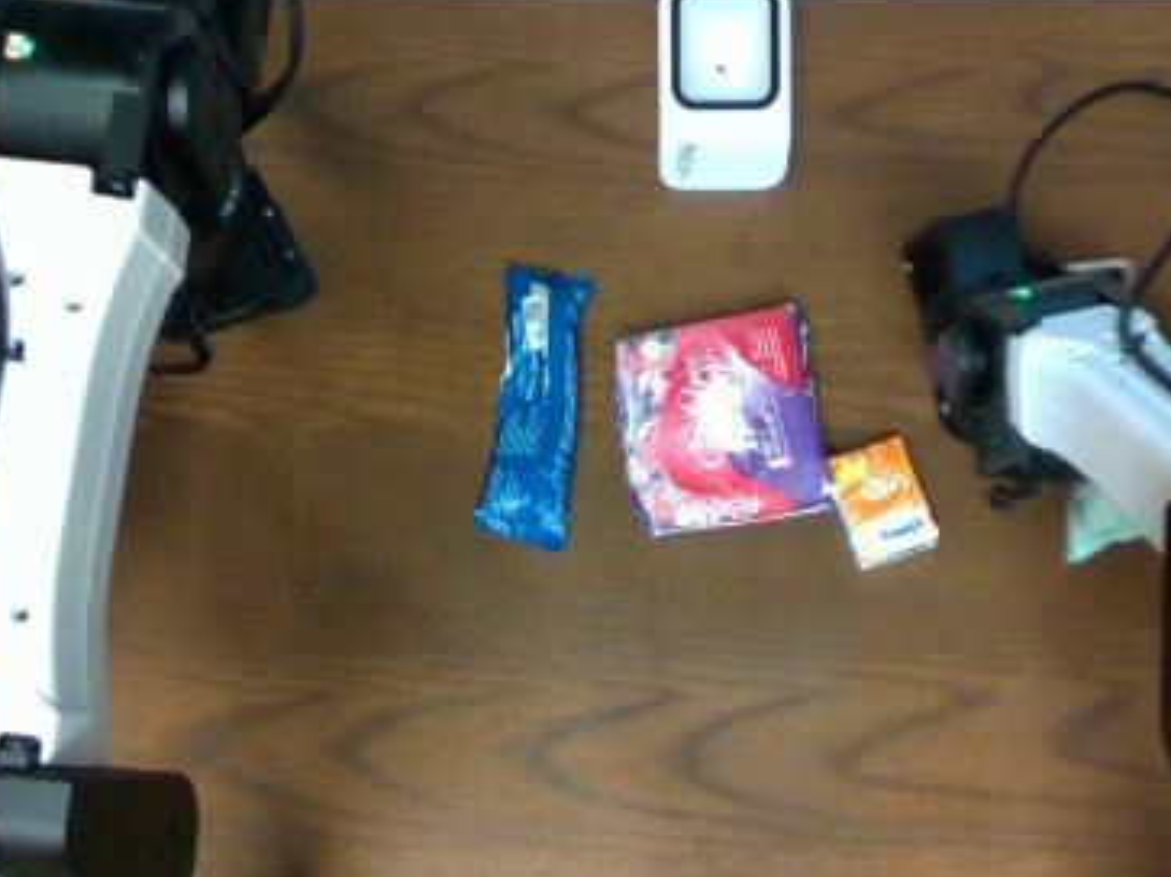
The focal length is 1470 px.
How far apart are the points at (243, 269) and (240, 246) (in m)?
0.010
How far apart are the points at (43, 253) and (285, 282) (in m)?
0.207
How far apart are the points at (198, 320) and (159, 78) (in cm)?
18.9
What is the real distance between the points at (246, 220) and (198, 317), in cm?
4.9
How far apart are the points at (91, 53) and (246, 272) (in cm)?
19.2
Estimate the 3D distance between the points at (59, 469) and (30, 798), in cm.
9.5
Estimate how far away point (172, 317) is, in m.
0.622
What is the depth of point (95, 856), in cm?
43.1
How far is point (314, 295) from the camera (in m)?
0.668
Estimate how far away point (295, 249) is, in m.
0.669
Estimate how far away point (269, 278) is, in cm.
64.2
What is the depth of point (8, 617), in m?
0.423
